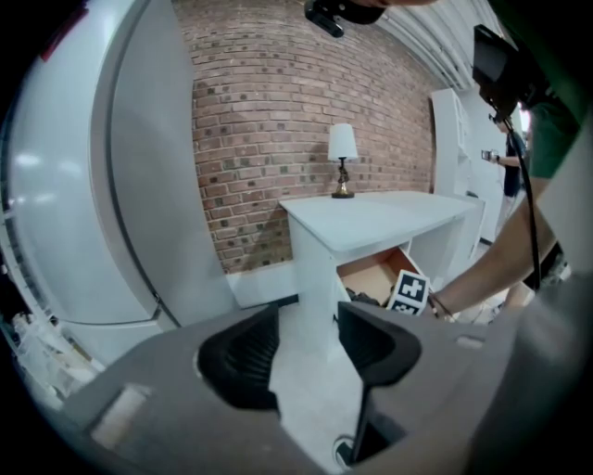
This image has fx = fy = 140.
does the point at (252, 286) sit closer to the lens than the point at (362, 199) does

No.

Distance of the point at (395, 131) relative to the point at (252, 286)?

157.0 cm.

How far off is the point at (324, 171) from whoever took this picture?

77.5 cm.

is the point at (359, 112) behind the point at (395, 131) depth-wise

No.

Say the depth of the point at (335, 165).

78.7 cm.

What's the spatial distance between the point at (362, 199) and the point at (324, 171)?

29.1 cm.

